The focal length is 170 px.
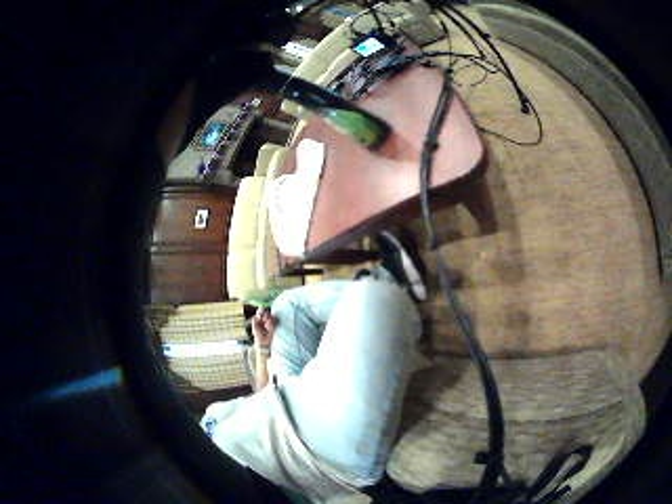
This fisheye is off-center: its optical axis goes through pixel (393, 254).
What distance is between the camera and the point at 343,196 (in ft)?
0.879

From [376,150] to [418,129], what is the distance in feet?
0.234

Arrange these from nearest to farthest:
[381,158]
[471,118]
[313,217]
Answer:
1. [471,118]
2. [381,158]
3. [313,217]

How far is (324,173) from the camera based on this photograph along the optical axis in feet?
1.061

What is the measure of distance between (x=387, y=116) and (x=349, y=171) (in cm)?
11.1

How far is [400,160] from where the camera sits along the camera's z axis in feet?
0.641

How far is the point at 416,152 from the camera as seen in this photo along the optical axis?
18.2 centimetres

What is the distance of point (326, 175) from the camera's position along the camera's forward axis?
316 millimetres

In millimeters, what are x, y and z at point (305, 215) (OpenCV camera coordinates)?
(-202, -89, 354)

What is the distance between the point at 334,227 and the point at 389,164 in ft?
0.459

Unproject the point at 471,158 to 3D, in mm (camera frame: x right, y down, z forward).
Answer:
(79, -98, 147)

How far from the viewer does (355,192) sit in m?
0.247

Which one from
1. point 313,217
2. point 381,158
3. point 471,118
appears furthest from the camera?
point 313,217

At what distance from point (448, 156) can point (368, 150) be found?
137 mm

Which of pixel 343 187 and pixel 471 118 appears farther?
pixel 343 187

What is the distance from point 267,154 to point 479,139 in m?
2.181

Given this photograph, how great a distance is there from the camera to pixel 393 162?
20.2 cm

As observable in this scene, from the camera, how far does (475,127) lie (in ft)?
0.473

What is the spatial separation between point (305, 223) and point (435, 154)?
1.016ft

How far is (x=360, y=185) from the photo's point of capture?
0.792 feet

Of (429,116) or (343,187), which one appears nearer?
(429,116)

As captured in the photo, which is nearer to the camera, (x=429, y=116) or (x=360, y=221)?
(x=429, y=116)

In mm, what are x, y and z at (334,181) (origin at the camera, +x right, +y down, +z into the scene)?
(-110, -136, 291)
